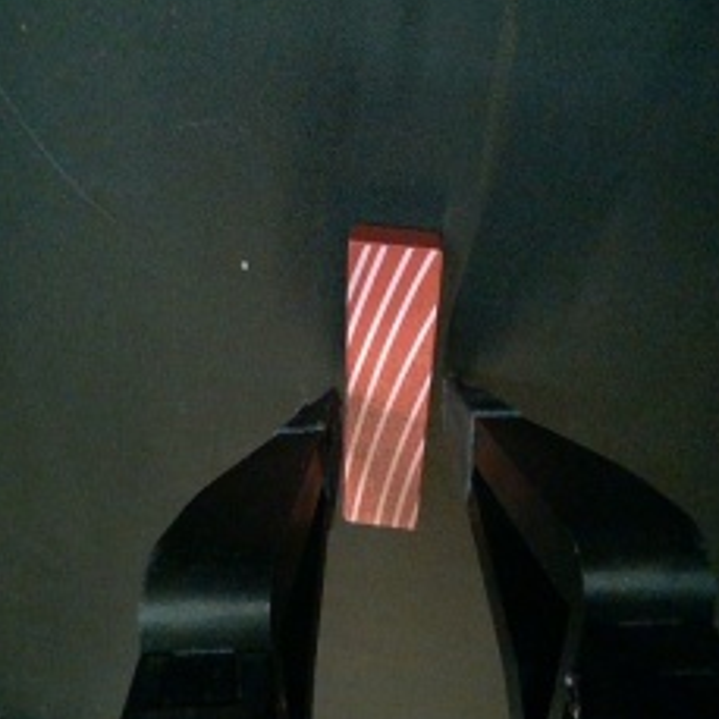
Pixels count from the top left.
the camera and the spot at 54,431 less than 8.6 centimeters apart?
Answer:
no
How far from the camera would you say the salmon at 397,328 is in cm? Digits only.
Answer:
12.6
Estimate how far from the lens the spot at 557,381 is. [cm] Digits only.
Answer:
13.9
